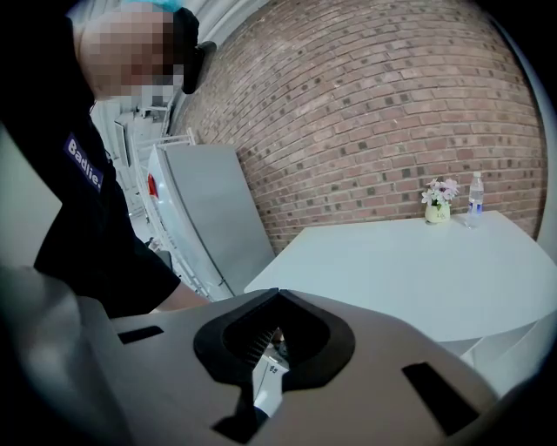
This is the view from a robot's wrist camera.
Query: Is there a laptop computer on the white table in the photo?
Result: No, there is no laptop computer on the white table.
Query: Can you tell how far the spot at (266, 261) is from the camera, in mm? Reply in plain English.
Result: From where the picture was taken, the spot at (266, 261) is about 1071 mm away.
Query: 300 mm: is the brick wall at (366, 114) farther than that from the camera?
Result: yes
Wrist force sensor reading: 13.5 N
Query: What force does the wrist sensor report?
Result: 13.5 N
Query: How far away from the viewer does the spot at (340, 198) sit, in mm? Reply in plain English.
Result: The camera is separated from the spot at (340, 198) by 696 mm.
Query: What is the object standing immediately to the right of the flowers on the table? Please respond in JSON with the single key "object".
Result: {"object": "clear plastic bottle"}
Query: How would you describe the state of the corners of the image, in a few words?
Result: Dark and vignetted
